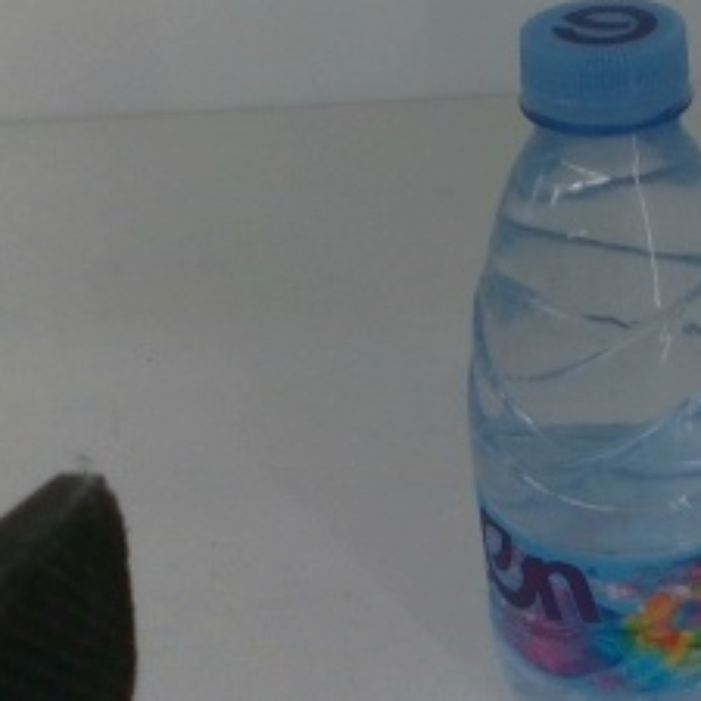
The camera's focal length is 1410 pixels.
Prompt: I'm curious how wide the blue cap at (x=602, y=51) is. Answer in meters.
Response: 0.029 meters.

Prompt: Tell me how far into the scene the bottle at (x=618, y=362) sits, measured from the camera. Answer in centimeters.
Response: 26.8 centimeters.

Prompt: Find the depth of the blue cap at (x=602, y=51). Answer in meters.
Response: 0.248 meters.

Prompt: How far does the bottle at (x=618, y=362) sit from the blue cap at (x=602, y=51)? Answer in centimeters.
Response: 6.1 centimeters.

